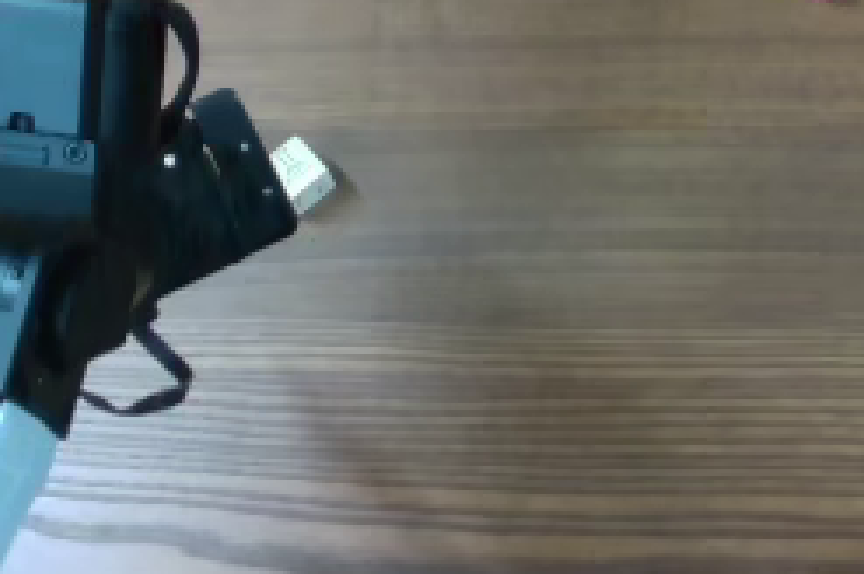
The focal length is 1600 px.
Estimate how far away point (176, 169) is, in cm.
64.1
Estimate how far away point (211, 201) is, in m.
0.644
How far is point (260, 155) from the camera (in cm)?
66.5
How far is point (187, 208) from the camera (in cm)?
64.3
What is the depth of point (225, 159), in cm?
66.3
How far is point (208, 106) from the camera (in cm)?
66.7
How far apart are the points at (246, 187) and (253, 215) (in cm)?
1.2
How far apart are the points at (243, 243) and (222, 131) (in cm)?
5.2
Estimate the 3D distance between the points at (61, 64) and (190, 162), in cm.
13.4
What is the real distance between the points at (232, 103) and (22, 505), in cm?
23.4
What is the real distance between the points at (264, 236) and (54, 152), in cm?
16.2
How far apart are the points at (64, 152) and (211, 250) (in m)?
0.138
